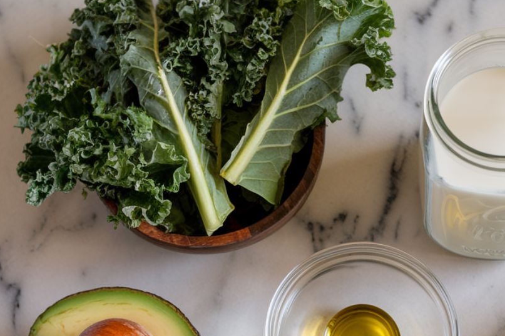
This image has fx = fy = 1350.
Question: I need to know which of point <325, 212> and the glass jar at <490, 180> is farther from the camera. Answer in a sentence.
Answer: Of point <325, 212> and the glass jar at <490, 180>, the camera is farther from point <325, 212>.

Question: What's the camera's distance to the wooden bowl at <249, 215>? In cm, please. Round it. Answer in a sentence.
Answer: As far as I can tell, the wooden bowl at <249, 215> is 79cm from the camera.

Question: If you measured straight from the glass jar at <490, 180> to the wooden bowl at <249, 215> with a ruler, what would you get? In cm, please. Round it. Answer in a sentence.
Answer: The wooden bowl at <249, 215> lies at a distance from the glass jar at <490, 180> of about 16cm.

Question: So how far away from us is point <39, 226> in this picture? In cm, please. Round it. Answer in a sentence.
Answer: The distance from the camera to point <39, 226> is 83cm.

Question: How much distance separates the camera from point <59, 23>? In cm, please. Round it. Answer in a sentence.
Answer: Looking through the camera, point <59, 23> is about 83cm away.

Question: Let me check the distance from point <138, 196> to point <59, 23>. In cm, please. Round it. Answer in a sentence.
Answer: The 3D distance between point <138, 196> and point <59, 23> comes to 16cm.

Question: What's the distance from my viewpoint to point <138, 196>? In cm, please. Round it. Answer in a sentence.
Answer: As far as I can tell, point <138, 196> is 73cm from the camera.

